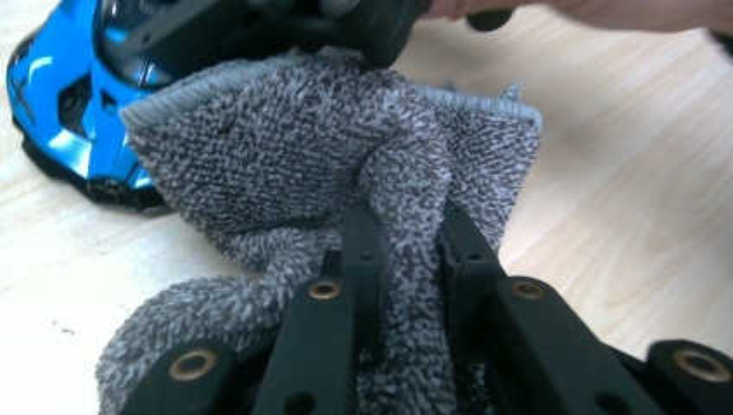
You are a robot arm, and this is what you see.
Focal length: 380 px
How far away does point 503,144 sit from the point where this was shot? Roughly is fine. -> 4 inches
Quick one: how much further out is point 676,201 than the grey cloth @ 331,146? Roughly is fine. -> 4 inches
What's the depth to point 429,166? Roughly is fine. -> 3 inches
Depth reading at point 711,113? Roughly is fine. -> 9 inches
how far away is point 438,156 from the camera in this shot
Roughly is fine. -> 3 inches
Depth to point 388,44, please. Roughly is fine. -> 3 inches
